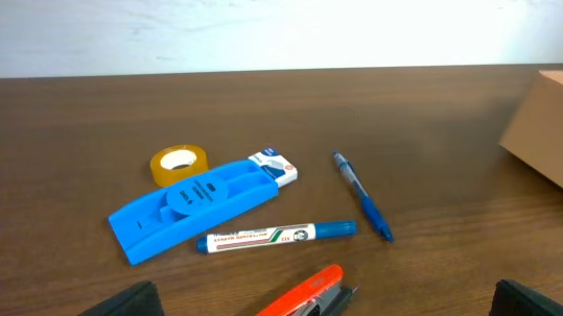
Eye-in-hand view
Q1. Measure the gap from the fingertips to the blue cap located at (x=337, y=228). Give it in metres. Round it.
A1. The blue cap located at (x=337, y=228) is 0.22 metres away.

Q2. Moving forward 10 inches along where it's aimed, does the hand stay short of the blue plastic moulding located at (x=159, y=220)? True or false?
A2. false

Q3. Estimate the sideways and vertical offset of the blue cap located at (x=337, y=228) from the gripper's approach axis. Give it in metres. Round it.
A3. To center the blue cap located at (x=337, y=228) on the tool axis, the gripper moves 0.01 metres to the right and 0.11 metres down.

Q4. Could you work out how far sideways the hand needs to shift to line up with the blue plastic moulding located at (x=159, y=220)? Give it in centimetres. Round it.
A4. About 15 centimetres to the left, I think.

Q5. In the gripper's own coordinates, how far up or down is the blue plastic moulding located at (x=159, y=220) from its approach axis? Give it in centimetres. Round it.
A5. The TCP, moving up or down in the end effector's frame to center on the blue plastic moulding located at (x=159, y=220), needs to go 9 centimetres down.

